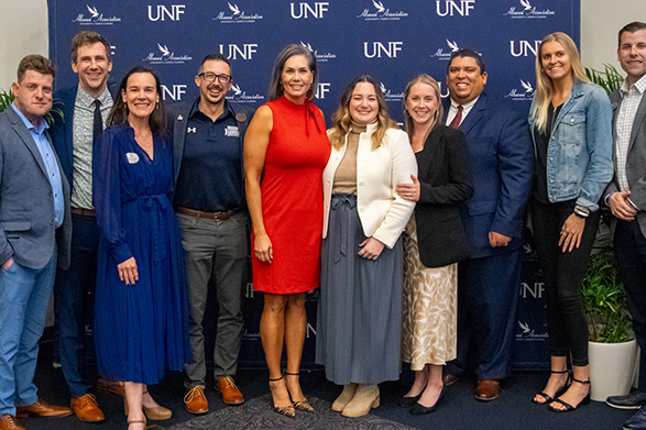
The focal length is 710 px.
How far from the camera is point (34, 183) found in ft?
9.80

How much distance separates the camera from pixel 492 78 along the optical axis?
162 inches

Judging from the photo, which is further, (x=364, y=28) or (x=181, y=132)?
(x=364, y=28)

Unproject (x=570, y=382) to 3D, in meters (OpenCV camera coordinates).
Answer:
(1.33, 0.90, 3.87)

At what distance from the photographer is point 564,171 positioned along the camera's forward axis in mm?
3410

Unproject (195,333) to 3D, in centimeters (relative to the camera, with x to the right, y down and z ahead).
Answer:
(-65, 60, 355)

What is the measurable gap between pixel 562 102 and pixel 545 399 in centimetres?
148

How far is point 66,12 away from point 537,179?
279cm

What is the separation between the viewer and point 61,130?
3.31m

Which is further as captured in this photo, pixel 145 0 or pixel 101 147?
pixel 145 0

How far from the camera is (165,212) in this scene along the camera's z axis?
3.04 metres

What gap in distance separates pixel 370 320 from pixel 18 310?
1.59 meters

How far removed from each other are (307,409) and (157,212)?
124 centimetres

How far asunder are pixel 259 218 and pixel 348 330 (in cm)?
68

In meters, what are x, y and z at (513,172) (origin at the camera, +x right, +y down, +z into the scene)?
(0.93, -0.21, 3.52)

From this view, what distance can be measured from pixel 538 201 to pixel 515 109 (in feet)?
2.55

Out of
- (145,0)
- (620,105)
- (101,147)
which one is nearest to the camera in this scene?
(101,147)

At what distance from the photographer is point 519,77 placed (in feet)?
13.4

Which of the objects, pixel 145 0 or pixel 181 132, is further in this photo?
pixel 145 0

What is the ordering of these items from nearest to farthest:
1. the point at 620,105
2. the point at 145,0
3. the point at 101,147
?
the point at 101,147 < the point at 620,105 < the point at 145,0

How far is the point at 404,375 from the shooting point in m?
4.02

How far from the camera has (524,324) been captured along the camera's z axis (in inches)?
164

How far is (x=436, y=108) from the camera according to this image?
347cm
